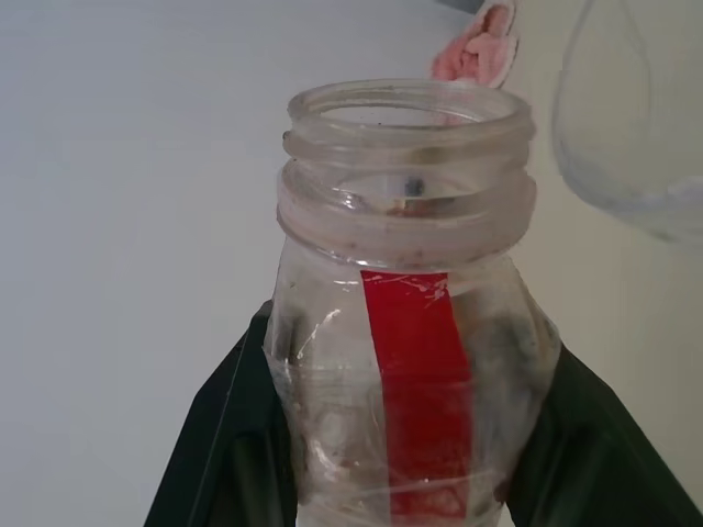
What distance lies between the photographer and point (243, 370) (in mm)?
68

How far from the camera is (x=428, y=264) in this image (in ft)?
0.220

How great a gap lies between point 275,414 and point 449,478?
0.027m

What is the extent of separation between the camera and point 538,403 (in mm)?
65

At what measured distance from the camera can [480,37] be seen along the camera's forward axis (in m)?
0.561

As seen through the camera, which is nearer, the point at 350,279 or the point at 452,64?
the point at 350,279

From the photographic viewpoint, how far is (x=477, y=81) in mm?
560

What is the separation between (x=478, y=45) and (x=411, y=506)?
0.612 meters

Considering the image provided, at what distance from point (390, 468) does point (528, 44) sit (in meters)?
0.546

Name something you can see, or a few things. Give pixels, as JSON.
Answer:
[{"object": "red label strip", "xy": [416, 361]}]

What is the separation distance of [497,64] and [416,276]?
56.0 centimetres

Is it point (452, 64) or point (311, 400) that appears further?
point (452, 64)

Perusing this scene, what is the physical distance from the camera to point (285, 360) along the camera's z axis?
0.217 ft

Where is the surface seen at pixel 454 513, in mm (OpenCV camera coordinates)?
(16, 37, 65)

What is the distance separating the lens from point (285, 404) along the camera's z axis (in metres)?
0.064

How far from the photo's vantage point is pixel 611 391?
71 mm

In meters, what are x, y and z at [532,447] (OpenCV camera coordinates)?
(0.028, 0.028, 0.066)
